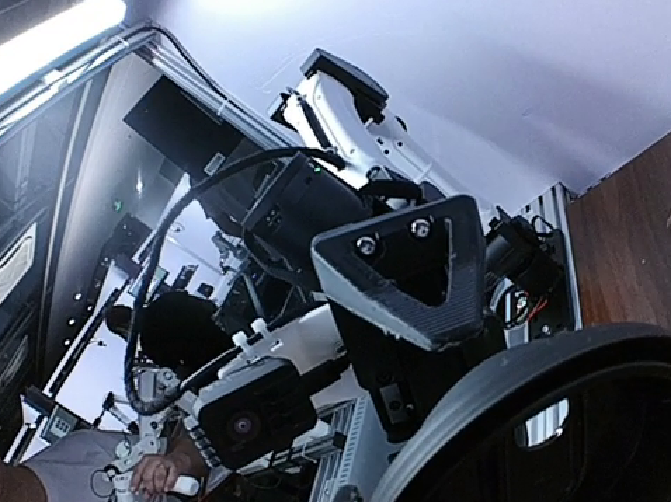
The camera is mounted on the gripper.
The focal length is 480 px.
<question>How far off is the surface at (433,251) from the surface at (562,11)?</question>
<answer>~22.8 inches.</answer>
<question>How far off is the surface at (646,121) from the surface at (105,59)?</question>
<answer>~33.0 inches.</answer>
<question>How far off is the surface at (406,97) from the surface at (25,163)?</question>
<answer>~171.1 inches.</answer>
<question>What's the distance from my viewpoint to the surface at (593,459)?</question>
<answer>~3.8 inches.</answer>
<question>Which is nearer to the camera, would you say: the surface at (646,121) or the surface at (433,251)?</question>
<answer>The surface at (433,251).</answer>
